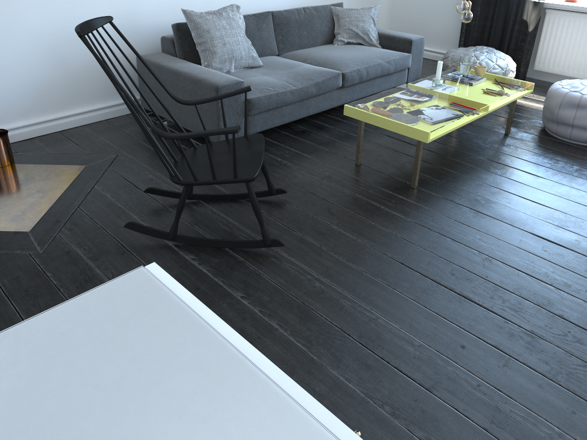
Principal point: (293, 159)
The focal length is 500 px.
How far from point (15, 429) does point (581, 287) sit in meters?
9.50

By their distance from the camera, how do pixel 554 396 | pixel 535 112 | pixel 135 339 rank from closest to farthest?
pixel 554 396 < pixel 535 112 < pixel 135 339

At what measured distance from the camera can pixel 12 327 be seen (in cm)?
927

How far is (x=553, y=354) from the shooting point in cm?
185

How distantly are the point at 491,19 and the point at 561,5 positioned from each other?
0.64m

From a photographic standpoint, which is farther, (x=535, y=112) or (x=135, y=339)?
(x=135, y=339)

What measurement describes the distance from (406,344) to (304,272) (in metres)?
0.56

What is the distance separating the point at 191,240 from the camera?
95.0 inches

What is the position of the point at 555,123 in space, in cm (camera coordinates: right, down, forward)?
(193, -27, 372)

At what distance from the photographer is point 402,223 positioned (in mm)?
2638

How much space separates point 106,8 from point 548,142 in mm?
3347

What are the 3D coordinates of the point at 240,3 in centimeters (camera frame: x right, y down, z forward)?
(-47, -138, 447)

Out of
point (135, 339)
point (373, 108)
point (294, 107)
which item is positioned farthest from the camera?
point (373, 108)

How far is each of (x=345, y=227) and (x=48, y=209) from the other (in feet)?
5.17

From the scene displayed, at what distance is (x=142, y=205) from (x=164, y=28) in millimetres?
1829

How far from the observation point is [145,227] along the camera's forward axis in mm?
2417

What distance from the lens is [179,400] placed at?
8.98 m

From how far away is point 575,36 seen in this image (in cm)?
473

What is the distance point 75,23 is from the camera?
3.53 metres

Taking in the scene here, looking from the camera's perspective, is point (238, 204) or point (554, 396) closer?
point (554, 396)

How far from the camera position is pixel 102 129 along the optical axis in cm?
372

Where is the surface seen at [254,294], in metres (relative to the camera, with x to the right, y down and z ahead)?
(-0.16, 0.56, 2.11)

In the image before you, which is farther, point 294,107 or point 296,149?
point 294,107
